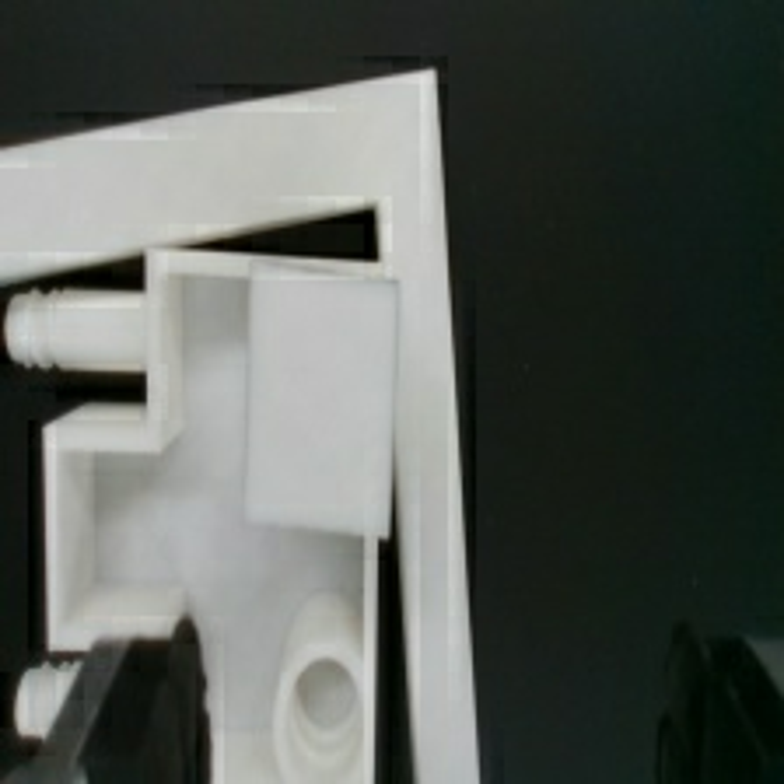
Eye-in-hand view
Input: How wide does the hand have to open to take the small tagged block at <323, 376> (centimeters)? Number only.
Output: 2.9
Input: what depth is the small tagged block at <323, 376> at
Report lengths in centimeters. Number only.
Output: 11.0
